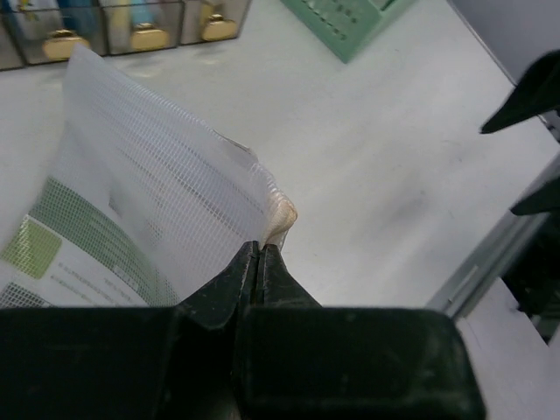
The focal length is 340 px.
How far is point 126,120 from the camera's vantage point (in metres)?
0.196

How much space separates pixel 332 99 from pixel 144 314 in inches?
18.32

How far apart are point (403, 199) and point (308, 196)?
13.9 cm

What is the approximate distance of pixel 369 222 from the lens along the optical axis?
42.6 cm

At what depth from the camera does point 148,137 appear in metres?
0.188

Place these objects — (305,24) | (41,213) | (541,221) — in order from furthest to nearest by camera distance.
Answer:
1. (541,221)
2. (305,24)
3. (41,213)

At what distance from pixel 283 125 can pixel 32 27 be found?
265 mm

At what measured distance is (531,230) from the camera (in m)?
0.513

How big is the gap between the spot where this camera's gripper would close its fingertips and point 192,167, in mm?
57

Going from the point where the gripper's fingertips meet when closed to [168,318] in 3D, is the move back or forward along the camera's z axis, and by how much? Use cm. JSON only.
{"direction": "back", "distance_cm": 11.3}

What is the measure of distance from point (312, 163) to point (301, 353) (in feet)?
1.310

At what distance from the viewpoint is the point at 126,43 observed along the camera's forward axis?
364 millimetres

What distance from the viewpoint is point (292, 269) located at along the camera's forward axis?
376mm

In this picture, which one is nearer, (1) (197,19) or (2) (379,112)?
(1) (197,19)

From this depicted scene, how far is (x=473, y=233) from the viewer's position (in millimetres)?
478

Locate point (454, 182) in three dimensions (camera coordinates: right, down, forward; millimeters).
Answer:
(262, -45, 493)

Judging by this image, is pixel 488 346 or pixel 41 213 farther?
pixel 488 346

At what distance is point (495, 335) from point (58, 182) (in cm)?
53.7

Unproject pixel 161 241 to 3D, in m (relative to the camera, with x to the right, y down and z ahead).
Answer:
(-0.063, 0.016, 0.192)

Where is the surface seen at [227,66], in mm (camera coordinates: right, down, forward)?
(-56, -181, 421)

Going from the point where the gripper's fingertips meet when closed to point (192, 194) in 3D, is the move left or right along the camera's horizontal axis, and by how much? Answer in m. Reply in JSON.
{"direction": "left", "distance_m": 0.035}

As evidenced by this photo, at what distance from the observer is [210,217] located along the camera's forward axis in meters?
0.166

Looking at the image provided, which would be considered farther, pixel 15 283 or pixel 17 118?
pixel 17 118

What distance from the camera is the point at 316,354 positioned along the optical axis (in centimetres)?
3.2

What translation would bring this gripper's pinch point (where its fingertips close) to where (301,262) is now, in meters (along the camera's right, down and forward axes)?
(0.036, 0.037, 0.232)

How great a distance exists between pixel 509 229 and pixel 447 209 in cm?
11.7

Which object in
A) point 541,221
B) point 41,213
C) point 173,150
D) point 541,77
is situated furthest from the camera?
point 541,221
